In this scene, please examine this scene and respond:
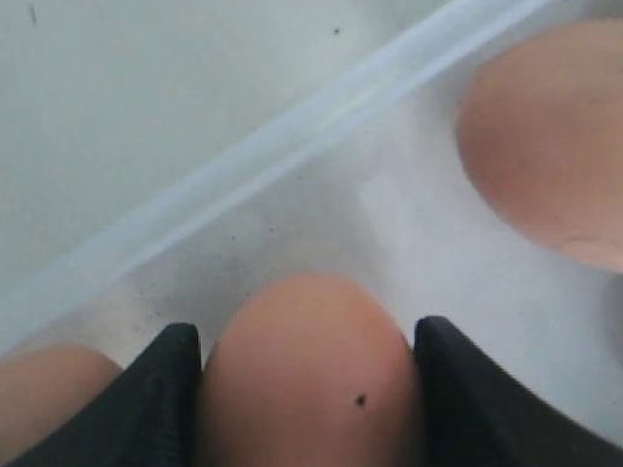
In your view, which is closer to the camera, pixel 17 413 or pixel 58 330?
pixel 17 413

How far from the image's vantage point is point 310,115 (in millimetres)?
132

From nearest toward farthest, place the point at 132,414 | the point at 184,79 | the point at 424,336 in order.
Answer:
the point at 132,414 → the point at 424,336 → the point at 184,79

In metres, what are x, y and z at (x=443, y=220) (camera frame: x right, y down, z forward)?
(0.030, -0.003, 0.136)

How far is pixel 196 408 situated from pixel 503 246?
7.6 centimetres

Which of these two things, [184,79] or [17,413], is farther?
[184,79]

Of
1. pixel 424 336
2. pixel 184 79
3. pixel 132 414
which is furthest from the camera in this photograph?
pixel 184 79

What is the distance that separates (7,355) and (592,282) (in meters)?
0.13

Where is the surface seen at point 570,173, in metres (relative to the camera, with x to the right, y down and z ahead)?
(0.041, -0.010, 0.095)

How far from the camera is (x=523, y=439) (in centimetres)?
7.7

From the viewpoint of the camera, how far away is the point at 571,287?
13.9 centimetres

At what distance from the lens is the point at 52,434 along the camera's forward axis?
8.0 centimetres

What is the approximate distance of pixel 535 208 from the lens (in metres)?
0.10

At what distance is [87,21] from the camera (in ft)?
0.42

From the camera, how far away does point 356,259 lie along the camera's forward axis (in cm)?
13.7

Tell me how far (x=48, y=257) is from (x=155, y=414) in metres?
0.06

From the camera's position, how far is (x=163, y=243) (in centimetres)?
13.5

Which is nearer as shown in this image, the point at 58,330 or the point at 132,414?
the point at 132,414

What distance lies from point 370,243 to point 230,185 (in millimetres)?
34

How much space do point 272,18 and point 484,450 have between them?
94 mm

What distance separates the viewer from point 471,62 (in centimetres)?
13.1

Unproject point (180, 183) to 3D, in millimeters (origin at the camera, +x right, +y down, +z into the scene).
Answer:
(-29, -11, 133)

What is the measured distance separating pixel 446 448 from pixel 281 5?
0.308 ft
